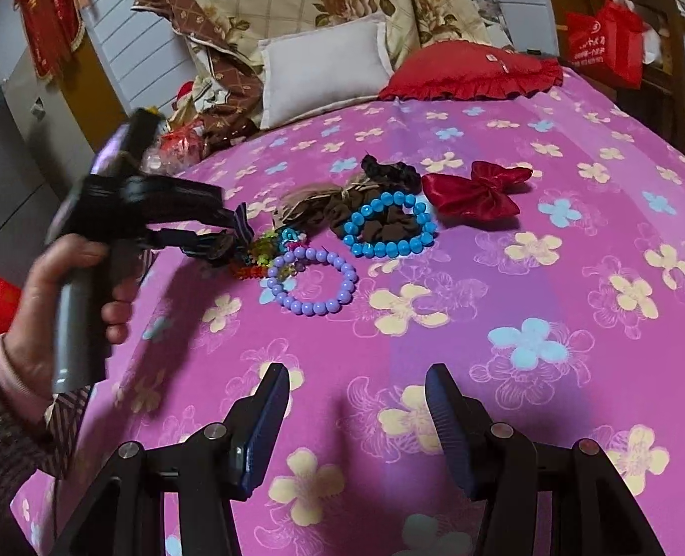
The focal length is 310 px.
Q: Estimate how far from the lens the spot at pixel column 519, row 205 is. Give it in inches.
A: 8.8
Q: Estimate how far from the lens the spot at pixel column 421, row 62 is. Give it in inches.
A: 21.4
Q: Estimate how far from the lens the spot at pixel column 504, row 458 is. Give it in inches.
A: 2.3
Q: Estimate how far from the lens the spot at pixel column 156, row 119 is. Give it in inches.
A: 7.8
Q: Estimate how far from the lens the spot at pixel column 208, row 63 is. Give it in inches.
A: 29.5
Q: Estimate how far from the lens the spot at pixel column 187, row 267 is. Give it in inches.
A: 12.8
